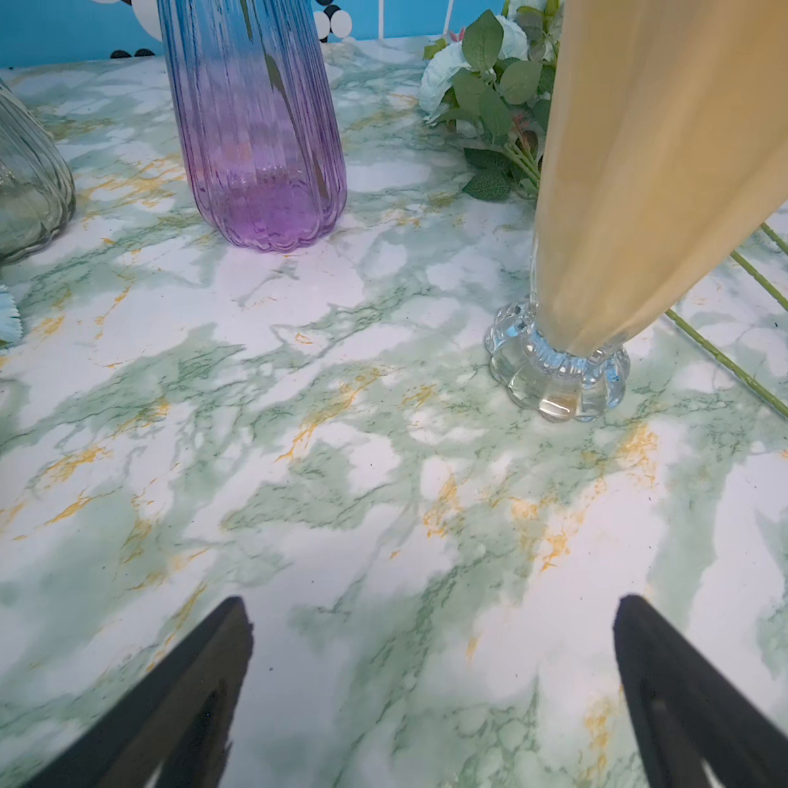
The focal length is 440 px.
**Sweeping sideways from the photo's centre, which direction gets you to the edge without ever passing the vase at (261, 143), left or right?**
right

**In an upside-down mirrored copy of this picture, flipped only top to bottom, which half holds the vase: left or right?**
left

